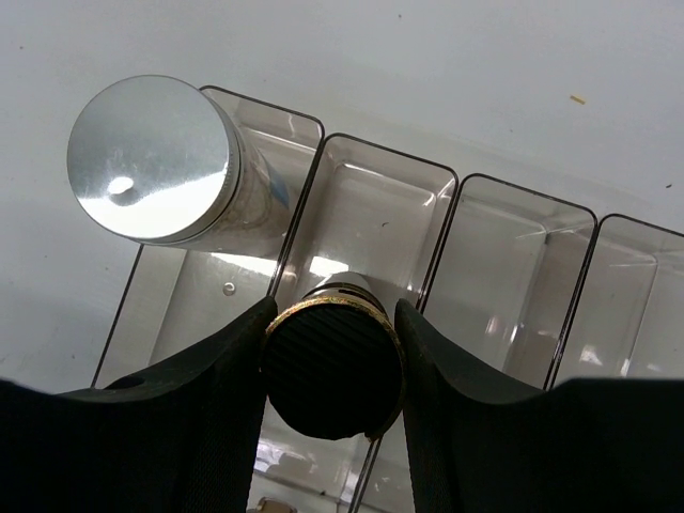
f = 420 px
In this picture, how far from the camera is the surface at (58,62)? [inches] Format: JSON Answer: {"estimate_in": 11.7}
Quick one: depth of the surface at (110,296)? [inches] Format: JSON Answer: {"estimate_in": 11.4}
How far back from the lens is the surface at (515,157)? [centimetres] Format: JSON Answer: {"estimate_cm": 28.9}
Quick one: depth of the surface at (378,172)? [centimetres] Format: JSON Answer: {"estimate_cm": 29.0}
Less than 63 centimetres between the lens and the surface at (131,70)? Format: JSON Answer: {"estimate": true}
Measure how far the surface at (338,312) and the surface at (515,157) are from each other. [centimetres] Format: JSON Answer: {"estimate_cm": 22.9}
